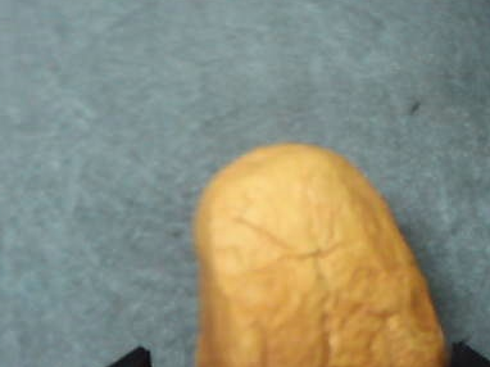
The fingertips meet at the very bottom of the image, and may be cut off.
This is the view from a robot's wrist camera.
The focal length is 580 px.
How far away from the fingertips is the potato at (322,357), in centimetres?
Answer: 1.6 centimetres
